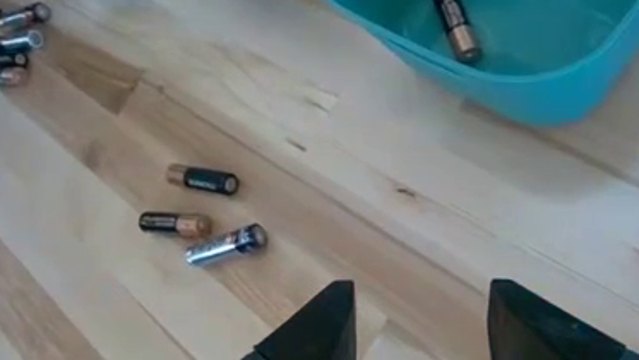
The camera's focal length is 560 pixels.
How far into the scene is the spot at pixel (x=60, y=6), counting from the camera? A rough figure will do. 51 cm
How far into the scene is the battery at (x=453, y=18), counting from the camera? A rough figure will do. 29 cm
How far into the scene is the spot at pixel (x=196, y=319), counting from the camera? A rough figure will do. 34 cm
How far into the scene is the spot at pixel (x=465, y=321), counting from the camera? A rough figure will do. 26 cm
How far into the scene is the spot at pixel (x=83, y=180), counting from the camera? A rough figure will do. 42 cm
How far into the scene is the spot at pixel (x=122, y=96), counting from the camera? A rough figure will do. 43 cm
